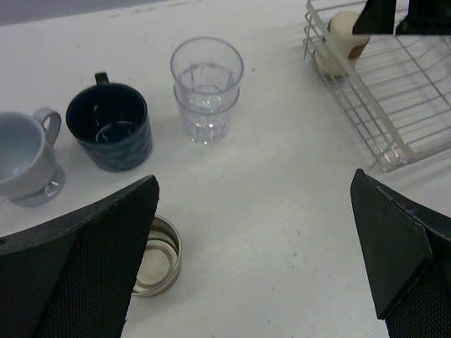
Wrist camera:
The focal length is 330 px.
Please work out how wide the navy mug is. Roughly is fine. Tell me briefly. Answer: Probably around 11 cm.
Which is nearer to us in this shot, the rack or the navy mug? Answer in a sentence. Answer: It looks like the navy mug is nearer.
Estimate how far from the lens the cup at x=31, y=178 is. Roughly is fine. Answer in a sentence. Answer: The depth is 34 cm.
